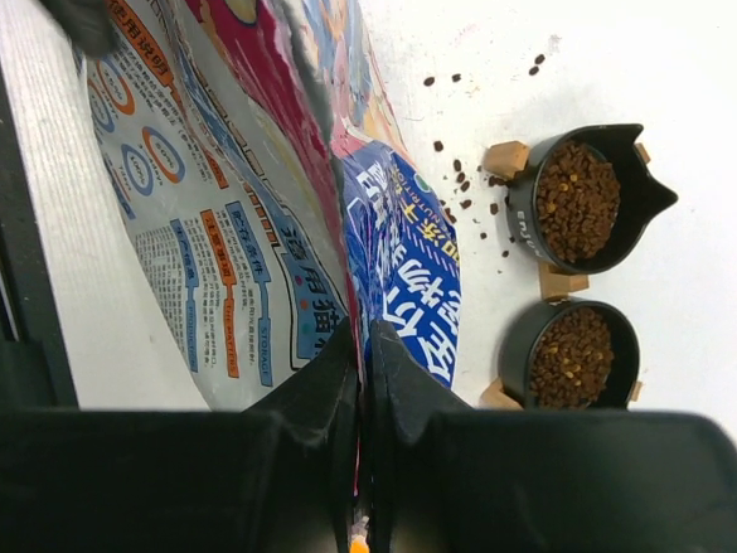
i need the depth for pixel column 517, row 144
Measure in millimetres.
397 mm

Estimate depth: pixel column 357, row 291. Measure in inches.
4.7 in

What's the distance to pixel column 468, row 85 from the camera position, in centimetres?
42.6 cm

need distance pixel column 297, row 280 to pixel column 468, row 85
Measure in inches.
13.1 in

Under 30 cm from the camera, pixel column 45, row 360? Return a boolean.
false

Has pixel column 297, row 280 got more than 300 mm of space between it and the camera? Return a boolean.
false

